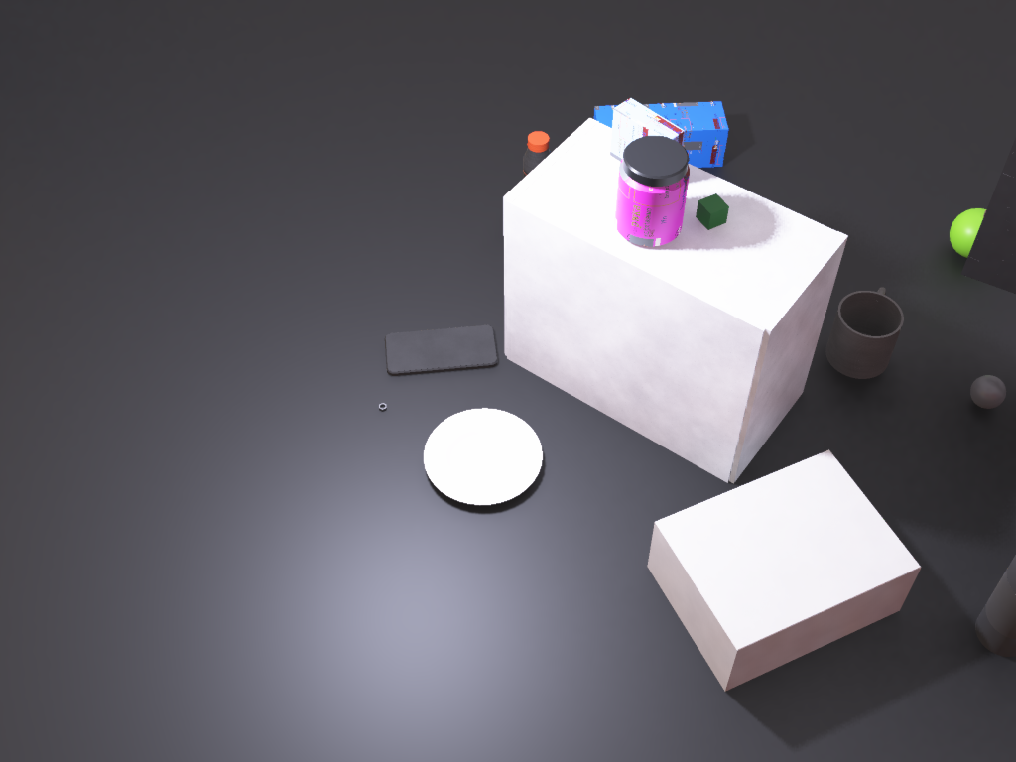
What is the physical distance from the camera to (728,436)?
1.451 metres

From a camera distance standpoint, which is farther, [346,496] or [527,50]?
[527,50]

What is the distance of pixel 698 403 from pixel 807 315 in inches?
6.29

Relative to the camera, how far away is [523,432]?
1.548 m

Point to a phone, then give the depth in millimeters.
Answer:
[441, 350], 1640 millimeters

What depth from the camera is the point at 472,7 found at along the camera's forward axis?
214.9 centimetres

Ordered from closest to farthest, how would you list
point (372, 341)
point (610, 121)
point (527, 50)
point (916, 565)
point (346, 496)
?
1. point (916, 565)
2. point (346, 496)
3. point (372, 341)
4. point (610, 121)
5. point (527, 50)

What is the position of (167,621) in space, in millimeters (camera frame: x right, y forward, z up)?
(-385, 1396, -272)

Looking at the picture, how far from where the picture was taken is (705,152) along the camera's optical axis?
185.8cm

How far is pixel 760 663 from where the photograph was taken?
52.12 inches

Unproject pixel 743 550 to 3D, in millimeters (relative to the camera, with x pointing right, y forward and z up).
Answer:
(256, 1340, -184)

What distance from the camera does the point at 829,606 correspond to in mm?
1296

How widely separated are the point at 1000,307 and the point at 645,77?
68.2 cm

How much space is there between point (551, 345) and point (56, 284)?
2.346 feet

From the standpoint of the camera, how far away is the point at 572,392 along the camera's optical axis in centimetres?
159.6

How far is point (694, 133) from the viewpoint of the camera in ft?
5.998

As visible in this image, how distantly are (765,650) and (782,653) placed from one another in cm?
4.0

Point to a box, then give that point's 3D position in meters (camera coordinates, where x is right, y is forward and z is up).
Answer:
(779, 568), at (0.291, 1.326, -0.201)

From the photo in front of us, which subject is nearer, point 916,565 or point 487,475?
point 916,565
